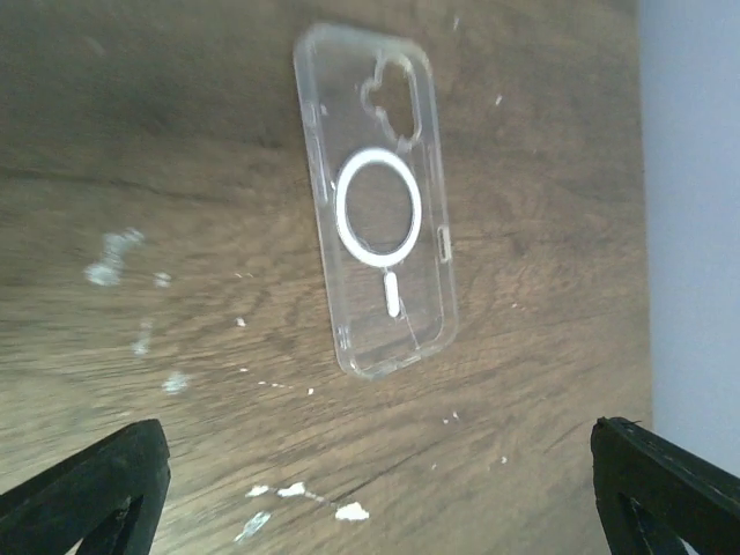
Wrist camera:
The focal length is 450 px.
**whats the distance gripper tips -> the case
Use cm. Answer in a sentence.**
The gap from the gripper tips to the case is around 14.9cm.

